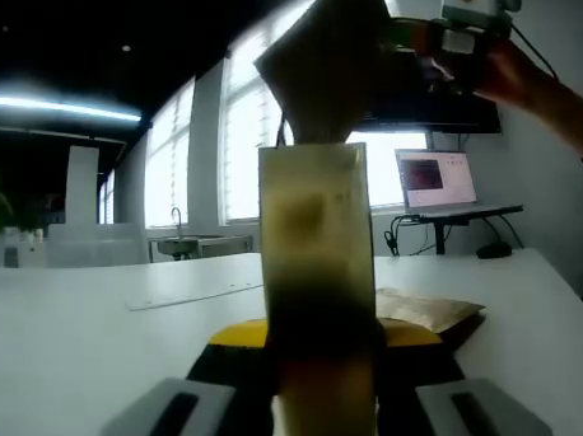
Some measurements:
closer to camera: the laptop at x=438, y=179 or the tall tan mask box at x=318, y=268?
the tall tan mask box
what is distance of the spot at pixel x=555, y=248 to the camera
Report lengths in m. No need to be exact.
roughly 0.78 metres
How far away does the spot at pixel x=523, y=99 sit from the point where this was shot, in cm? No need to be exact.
roughly 20 centimetres
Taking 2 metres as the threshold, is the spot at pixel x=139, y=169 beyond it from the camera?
yes
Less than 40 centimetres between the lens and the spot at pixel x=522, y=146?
no
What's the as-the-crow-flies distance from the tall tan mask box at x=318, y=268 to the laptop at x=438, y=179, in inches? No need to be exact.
roughly 42 inches
